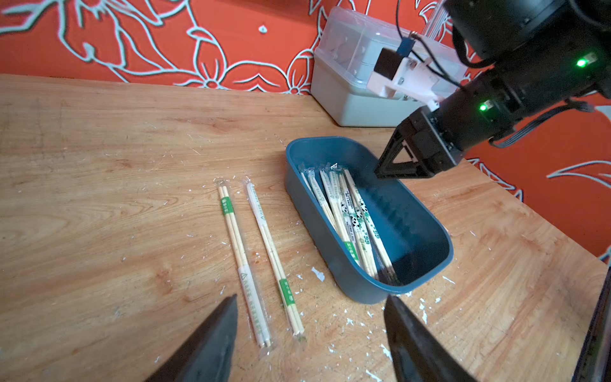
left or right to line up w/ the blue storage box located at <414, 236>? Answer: right
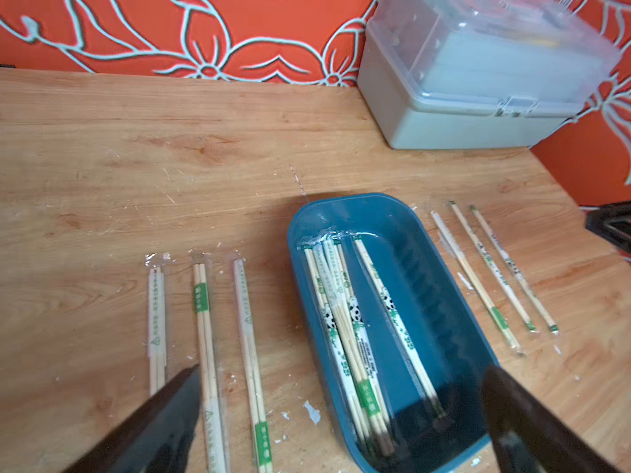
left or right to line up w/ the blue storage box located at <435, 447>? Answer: right
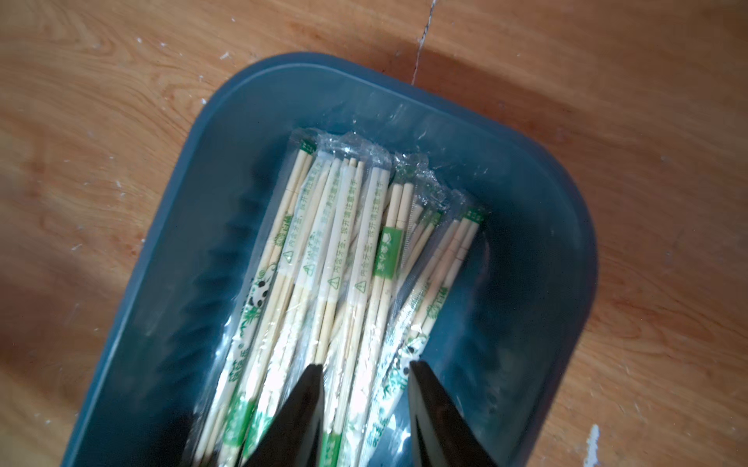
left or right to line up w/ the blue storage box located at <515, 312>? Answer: right
